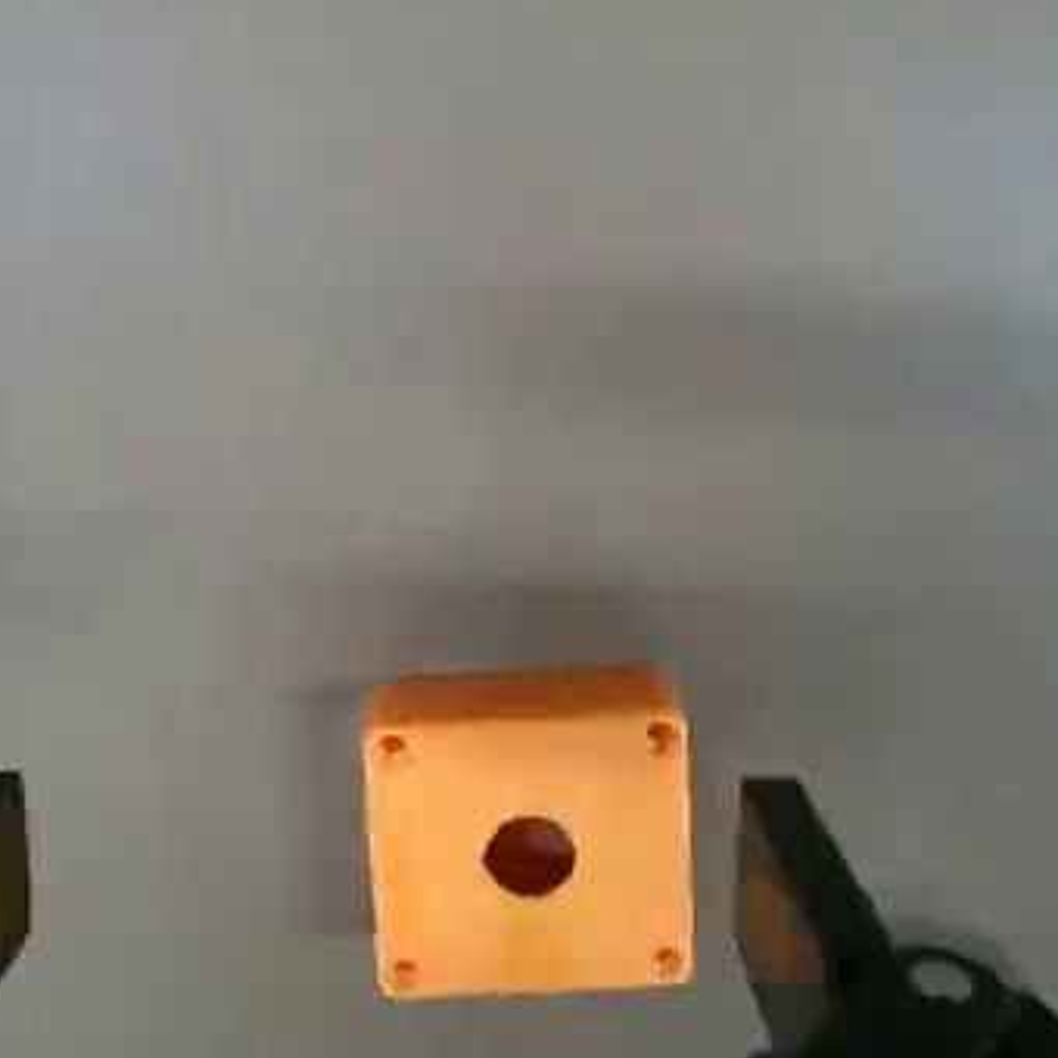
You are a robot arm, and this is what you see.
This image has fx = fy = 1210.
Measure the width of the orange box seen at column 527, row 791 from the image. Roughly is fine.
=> 8cm.
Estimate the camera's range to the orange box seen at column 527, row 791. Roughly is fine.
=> 28cm.
